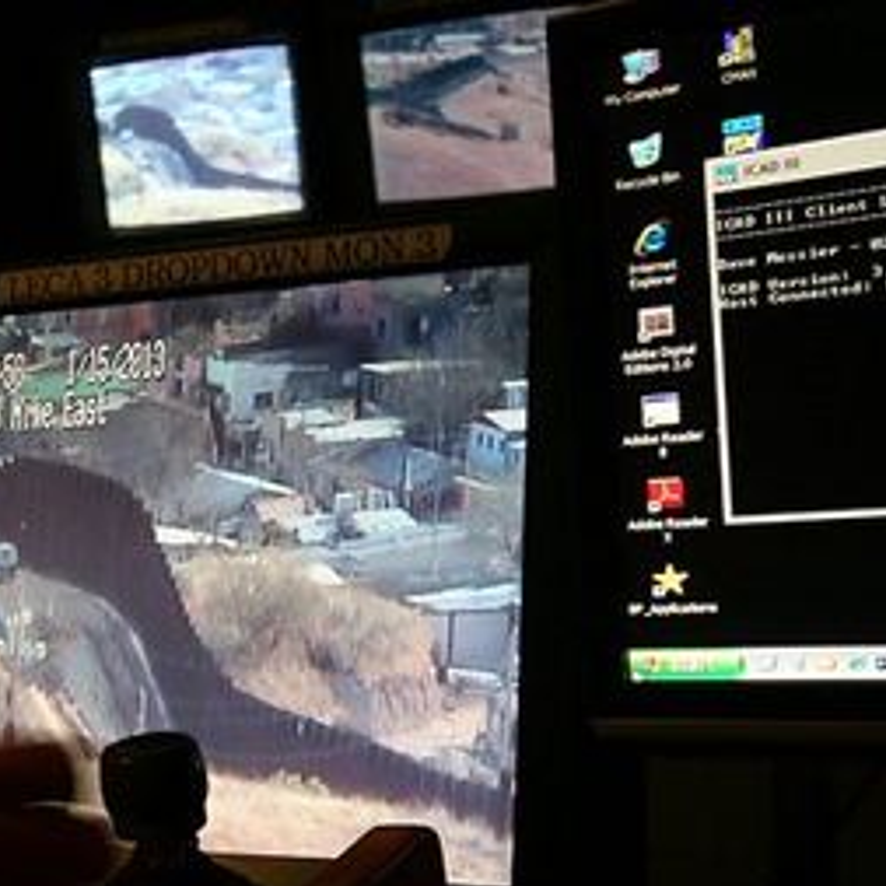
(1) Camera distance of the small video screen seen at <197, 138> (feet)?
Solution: 9.6
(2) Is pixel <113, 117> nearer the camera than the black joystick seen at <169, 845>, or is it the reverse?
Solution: black joystick seen at <169, 845>
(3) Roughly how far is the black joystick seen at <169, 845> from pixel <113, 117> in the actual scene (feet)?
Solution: 6.1
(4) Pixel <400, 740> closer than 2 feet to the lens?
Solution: no
